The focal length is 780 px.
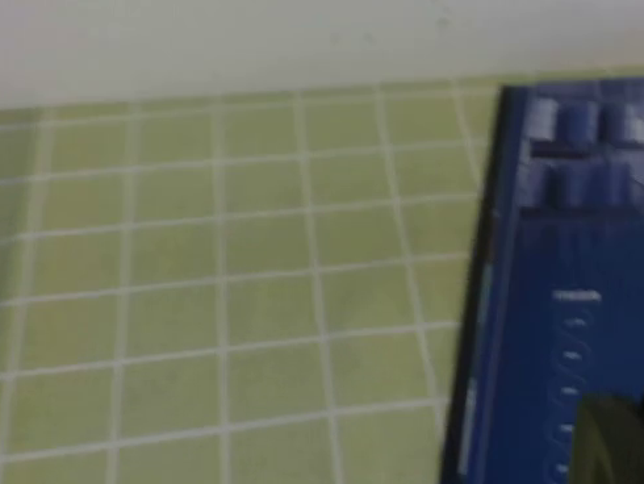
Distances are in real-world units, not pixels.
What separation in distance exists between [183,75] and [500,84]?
0.658 ft

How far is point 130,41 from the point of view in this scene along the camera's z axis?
0.46 m

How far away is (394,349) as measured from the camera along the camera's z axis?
1.283ft

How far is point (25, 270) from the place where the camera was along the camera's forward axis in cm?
42.4

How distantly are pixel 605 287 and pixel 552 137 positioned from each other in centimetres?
10.6

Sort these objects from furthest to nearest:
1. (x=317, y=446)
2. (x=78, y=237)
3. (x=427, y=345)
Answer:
(x=78, y=237) → (x=427, y=345) → (x=317, y=446)

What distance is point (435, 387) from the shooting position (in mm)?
379

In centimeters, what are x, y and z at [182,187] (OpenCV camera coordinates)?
(-8.1, -3.2, 45.7)

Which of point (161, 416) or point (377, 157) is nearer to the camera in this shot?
point (161, 416)

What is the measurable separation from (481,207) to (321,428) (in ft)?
0.53

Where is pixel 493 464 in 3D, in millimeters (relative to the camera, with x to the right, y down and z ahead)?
(77, 100, 354)

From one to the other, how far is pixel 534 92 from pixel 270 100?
0.17 metres

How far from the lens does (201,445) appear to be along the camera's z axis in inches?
14.29

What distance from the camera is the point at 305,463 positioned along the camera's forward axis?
35.7cm

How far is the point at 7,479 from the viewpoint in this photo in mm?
356

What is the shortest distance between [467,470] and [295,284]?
128 millimetres

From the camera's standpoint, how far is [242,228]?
0.44 metres

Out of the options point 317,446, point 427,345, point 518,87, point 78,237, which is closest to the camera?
point 317,446

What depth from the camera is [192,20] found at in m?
0.46

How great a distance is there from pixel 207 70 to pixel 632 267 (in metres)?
0.27

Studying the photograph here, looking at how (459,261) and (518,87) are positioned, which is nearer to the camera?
(459,261)

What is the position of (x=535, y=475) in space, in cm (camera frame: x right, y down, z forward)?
(9.5, 10.4, 35.0)

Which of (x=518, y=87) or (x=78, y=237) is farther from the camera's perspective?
(x=518, y=87)
